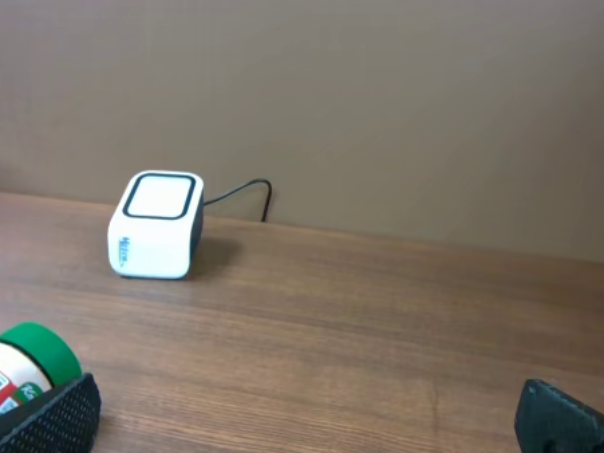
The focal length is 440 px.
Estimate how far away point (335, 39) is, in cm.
52.7
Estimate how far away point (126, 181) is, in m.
0.65
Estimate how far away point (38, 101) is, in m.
0.61
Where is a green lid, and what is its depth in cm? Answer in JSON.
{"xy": [31, 337], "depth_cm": 28.6}
